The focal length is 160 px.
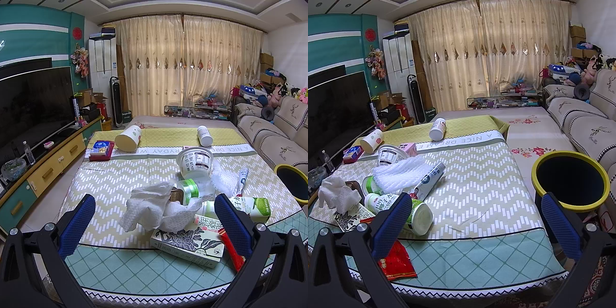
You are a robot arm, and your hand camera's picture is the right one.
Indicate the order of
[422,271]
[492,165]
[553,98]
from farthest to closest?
[553,98] → [492,165] → [422,271]

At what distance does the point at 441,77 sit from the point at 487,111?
1176 mm

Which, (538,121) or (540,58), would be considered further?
(540,58)

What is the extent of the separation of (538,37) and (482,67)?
1.203 metres

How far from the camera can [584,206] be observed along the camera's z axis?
24.7 cm

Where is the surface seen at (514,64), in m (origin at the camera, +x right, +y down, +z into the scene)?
(0.912, -1.609, 2.382)

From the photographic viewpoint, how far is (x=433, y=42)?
2371 mm

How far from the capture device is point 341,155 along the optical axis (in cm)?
143.1

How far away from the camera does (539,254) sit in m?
0.168

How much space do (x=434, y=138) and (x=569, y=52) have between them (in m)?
2.975

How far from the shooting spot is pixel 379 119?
199.0cm

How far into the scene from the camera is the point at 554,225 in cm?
7.9

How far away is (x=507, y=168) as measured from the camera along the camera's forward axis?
34.3 centimetres

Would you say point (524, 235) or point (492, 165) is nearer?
point (524, 235)

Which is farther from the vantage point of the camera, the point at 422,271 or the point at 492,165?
the point at 492,165

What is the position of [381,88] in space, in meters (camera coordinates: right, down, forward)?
(-1.431, -1.122, 2.334)

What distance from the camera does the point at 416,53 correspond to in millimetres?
2435

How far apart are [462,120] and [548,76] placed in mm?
2286

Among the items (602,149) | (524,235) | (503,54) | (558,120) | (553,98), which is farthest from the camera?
(503,54)

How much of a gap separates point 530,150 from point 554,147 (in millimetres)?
241

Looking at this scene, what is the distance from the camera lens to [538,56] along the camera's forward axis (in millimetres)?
2139

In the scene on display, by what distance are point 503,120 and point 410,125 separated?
149.5 cm

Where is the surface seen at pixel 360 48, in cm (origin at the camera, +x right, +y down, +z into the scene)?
(-169.5, -165.7, 168.3)
